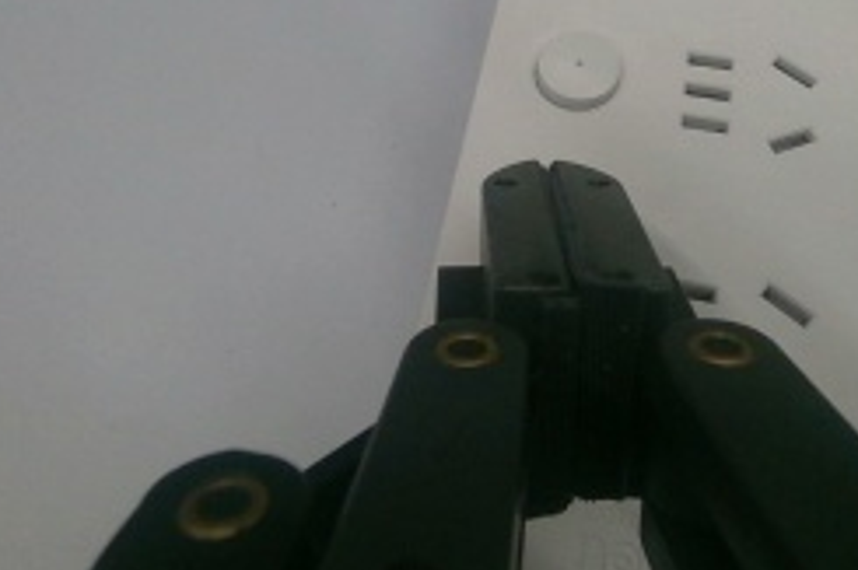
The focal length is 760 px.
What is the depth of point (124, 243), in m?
0.154
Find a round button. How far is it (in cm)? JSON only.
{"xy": [576, 71], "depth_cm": 13.0}
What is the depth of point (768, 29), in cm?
13.5
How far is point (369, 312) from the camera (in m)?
0.146
